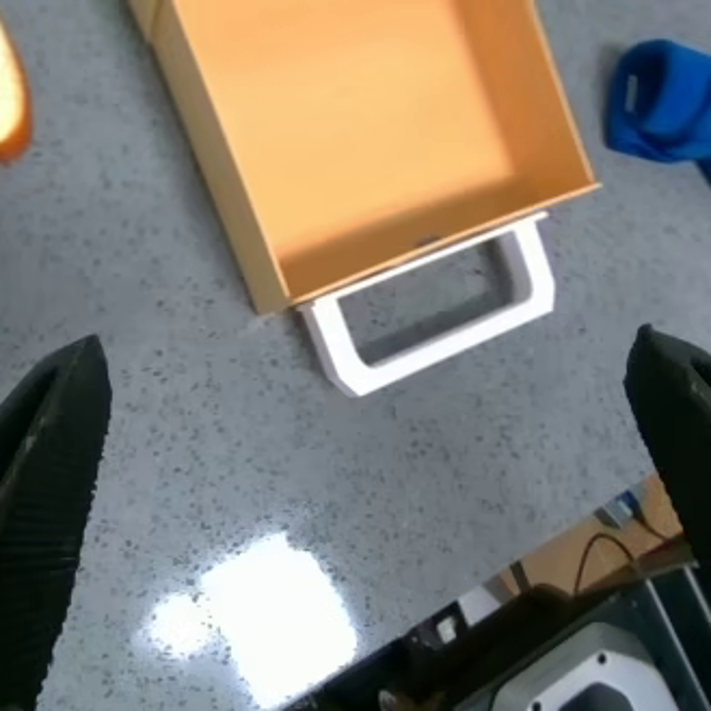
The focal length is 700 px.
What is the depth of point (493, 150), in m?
0.43
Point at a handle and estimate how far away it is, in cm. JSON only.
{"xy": [357, 377], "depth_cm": 36.2}
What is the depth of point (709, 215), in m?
0.49
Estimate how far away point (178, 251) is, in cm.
36.9
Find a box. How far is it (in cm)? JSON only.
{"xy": [381, 128], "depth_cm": 40.6}
